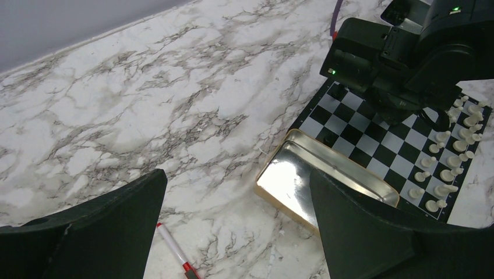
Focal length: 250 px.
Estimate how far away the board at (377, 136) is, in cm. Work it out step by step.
Physical size ≈ 30.1 cm
Edges: (300, 114), (470, 163)
Apparent size = √((470 - 300)² + (163 - 114)²) = 177 px
Distance = focal length · physical size / apparent size = 250 · 30.1 / 177 = 42.5 cm
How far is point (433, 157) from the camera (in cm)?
41.0
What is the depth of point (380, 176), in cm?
41.2
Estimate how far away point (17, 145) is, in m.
0.431
